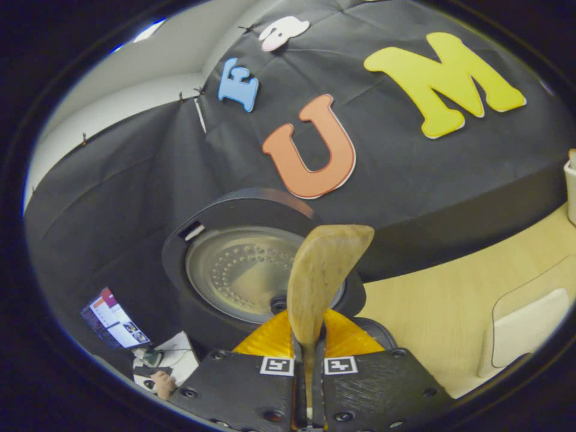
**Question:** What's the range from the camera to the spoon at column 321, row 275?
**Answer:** 8.6 centimetres

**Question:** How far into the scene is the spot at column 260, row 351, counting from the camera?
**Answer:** 7.5 centimetres

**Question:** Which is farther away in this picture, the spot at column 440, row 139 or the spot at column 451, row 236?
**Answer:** the spot at column 451, row 236

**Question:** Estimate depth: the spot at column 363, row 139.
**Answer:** 45.5 centimetres

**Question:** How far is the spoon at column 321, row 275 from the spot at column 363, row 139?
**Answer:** 48.6 centimetres

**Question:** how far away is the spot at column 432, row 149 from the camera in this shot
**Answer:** 34.6 centimetres

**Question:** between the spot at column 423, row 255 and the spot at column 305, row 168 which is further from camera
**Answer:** the spot at column 305, row 168

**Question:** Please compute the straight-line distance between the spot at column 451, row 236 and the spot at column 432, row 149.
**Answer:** 26.1 centimetres

